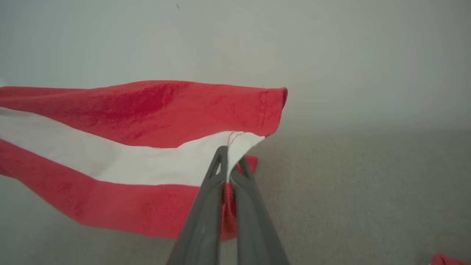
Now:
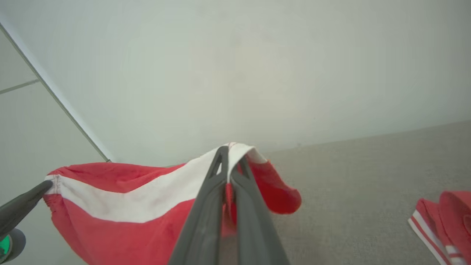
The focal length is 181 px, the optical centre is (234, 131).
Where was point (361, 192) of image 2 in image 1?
[369, 202]
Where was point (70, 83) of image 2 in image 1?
out of view
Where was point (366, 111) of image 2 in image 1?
[362, 84]
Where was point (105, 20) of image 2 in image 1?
out of view
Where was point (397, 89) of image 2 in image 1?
[405, 63]
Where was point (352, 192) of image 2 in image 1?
[357, 200]
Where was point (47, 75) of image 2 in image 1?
out of view
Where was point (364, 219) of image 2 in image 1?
[374, 245]
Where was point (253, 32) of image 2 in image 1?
out of view
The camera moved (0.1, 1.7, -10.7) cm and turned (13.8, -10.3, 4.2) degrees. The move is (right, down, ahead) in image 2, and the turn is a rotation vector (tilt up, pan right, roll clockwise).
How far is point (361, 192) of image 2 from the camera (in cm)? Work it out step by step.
Same point in image 1: (369, 202)
Lens distortion: small
Corrected for the turn = (369, 202) rotated by (-13.8, 10.3, -4.2) degrees = (465, 264)
Shift in x = 465 − 361 = 104 px
Pixels from centre = 465 − 234 = 231 px
Depth = (focal length × move right − pixels from centre × move ahead) / shift = (181 × 0.1 − 231 × (-10.7)) / 104 = (18.1 − (-2471.7)) / 104 = 2489.8 / 104 = 23.9 cm
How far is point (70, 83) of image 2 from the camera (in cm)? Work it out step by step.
Same point in image 1: out of view, so can't triangulate
Estimated depth ≈ 79.9 cm
